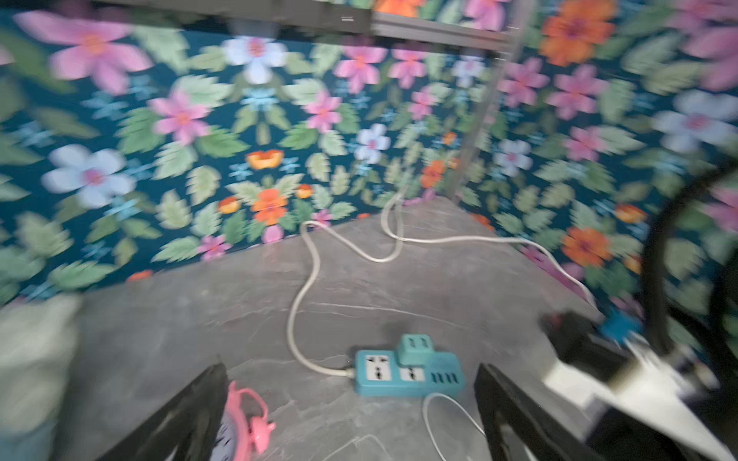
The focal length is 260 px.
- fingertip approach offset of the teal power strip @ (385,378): 17.6 centimetres
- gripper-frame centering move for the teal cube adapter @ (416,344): 8.5 centimetres to the right, 21.0 centimetres down
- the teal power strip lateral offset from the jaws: 4.1 centimetres to the right
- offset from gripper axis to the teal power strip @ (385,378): 4.1 centimetres to the right, 25.1 centimetres down
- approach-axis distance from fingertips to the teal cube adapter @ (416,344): 19.5 centimetres
